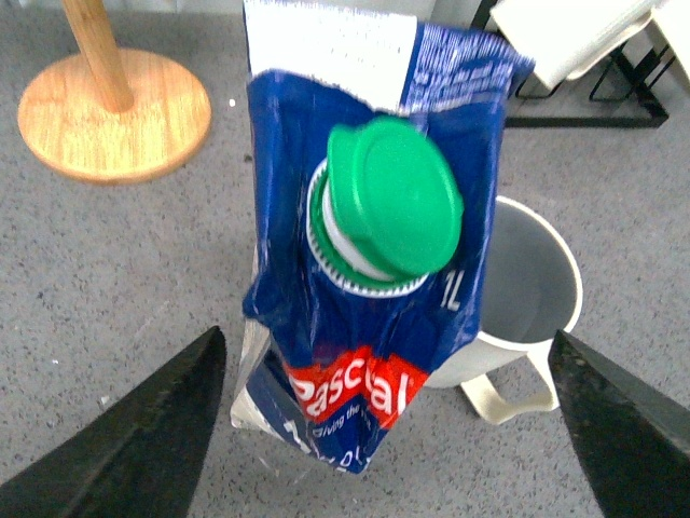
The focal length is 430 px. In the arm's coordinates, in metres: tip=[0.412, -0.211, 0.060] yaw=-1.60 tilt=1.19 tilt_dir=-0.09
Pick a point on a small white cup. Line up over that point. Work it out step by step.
Small white cup: at (533, 281)
Spot straight below the gripper: (382, 356)
Error right in the image ≈ 0.107 m
Error up in the image ≈ 0.093 m
Image right, in the arm's axes = (cos(yaw), sin(yaw)) = (cos(-1.60), sin(-1.60)) = (-0.029, -1.000)
Image up, in the arm's axes = (-sin(yaw), cos(yaw)) = (1.000, -0.029)
Move = error right · image right + error up · image up = 0.107 · (-0.029, -1.000) + 0.093 · (1.000, -0.029) = (0.090, -0.110) m
New position = tip + move = (0.412, -0.211) + (0.090, -0.110) = (0.502, -0.321) m
Length of the move = √(0.090² + (-0.110)²) = 0.142 m
Already lined up (within 0.02 m)? 0.142 ≥ 0.02, so no
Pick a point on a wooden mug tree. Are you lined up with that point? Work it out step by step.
Wooden mug tree: at (111, 113)
Spot straight below the gripper: (382, 356)
Error right in the image ≈ -0.164 m
Error up in the image ≈ 0.232 m
Image right, in the arm's axes = (cos(yaw), sin(yaw)) = (cos(-1.60), sin(-1.60)) = (-0.029, -1.000)
Image up, in the arm's axes = (-sin(yaw), cos(yaw)) = (1.000, -0.029)
Move = error right · image right + error up · image up = -0.164 · (-0.029, -1.000) + 0.232 · (1.000, -0.029) = (0.237, 0.157) m
New position = tip + move = (0.412, -0.211) + (0.237, 0.157) = (0.649, -0.054) m
Length of the move = √(0.237² + 0.157²) = 0.284 m
Lined up (within 0.02 m)? 0.284 ≥ 0.02, so no
